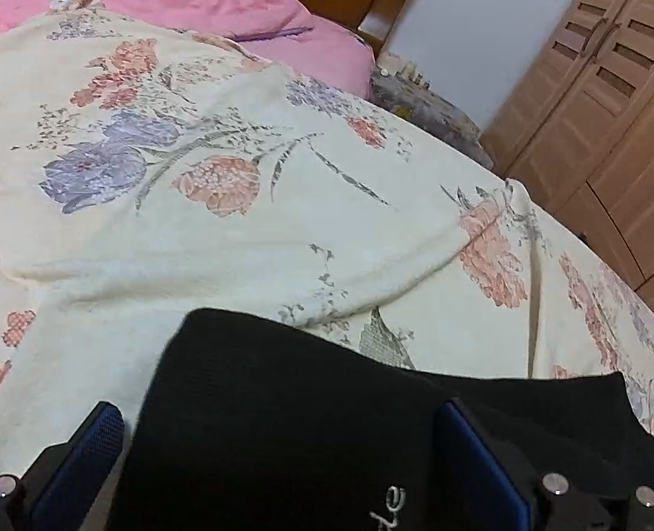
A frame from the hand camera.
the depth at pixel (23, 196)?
14.9 cm.
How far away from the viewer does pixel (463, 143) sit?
132.5 cm.
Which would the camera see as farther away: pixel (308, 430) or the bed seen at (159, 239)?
The bed seen at (159, 239).
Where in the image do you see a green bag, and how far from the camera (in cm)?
Not visible.
